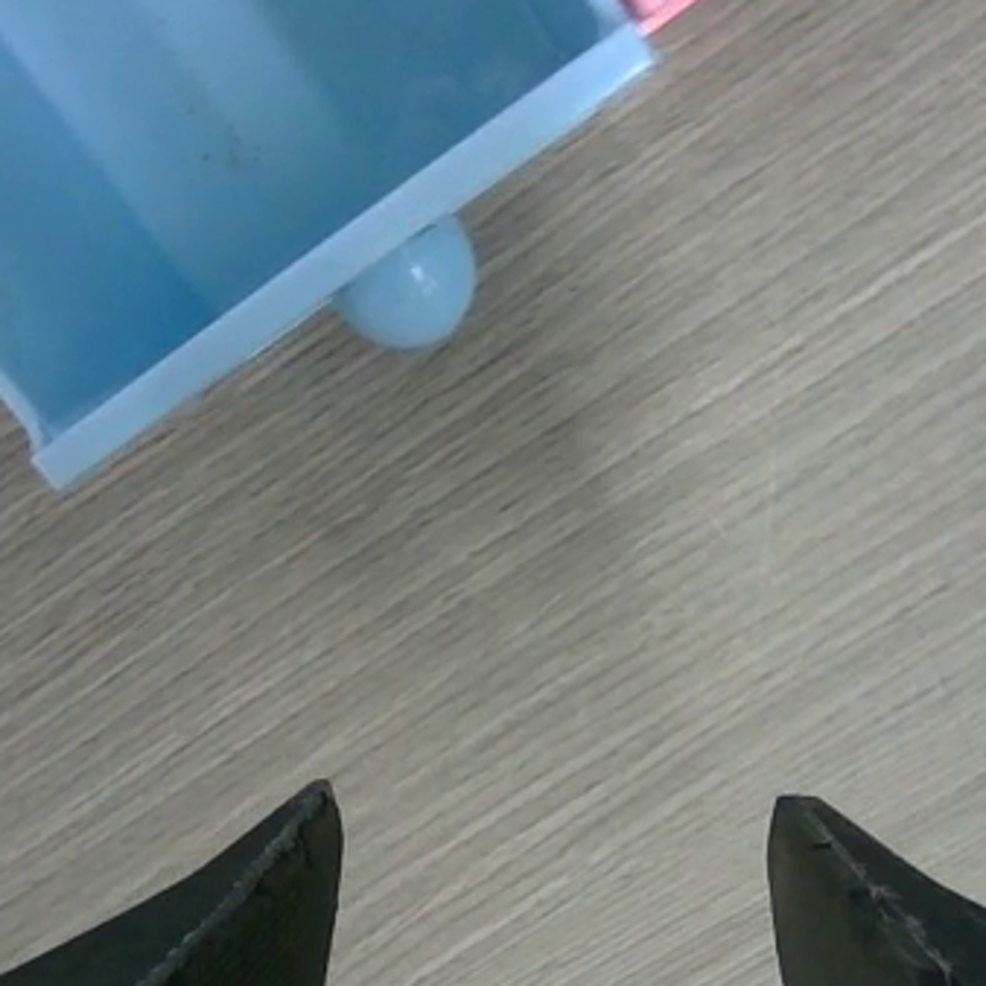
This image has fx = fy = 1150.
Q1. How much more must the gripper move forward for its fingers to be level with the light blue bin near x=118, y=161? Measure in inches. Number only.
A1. 3.5

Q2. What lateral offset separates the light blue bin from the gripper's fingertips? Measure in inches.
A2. 2.7 to the left

